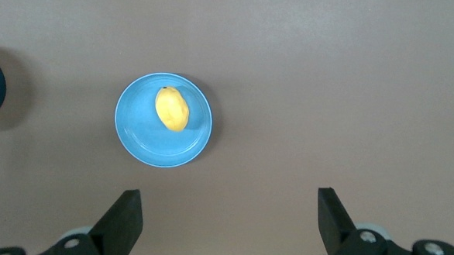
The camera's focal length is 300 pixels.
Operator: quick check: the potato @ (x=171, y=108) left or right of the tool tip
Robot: left
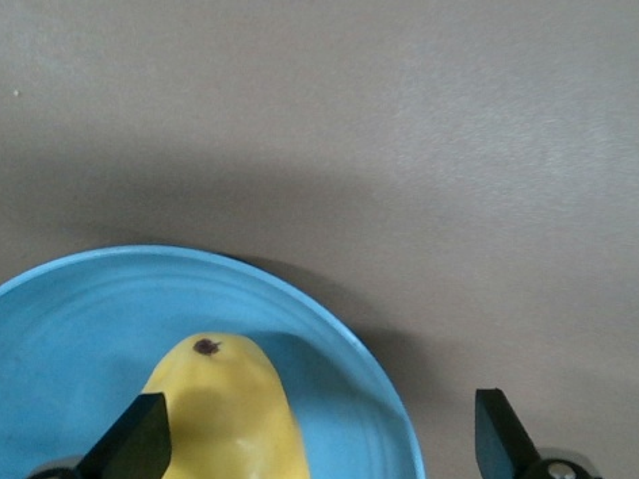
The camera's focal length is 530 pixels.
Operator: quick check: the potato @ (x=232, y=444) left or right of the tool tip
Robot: left
